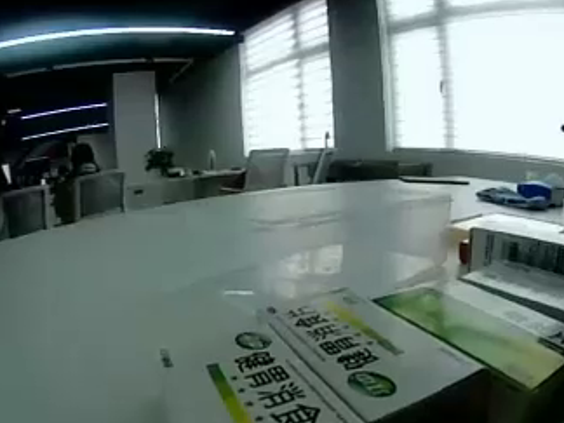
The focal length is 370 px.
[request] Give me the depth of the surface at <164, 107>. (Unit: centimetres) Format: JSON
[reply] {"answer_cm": 631.4}
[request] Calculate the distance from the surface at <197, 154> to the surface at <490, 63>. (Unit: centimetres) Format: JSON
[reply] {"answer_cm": 460.7}
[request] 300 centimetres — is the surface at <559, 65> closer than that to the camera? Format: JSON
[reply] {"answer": true}
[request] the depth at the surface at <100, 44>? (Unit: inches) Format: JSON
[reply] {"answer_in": 170.2}
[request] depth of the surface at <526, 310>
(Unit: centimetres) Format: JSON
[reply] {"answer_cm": 17.8}
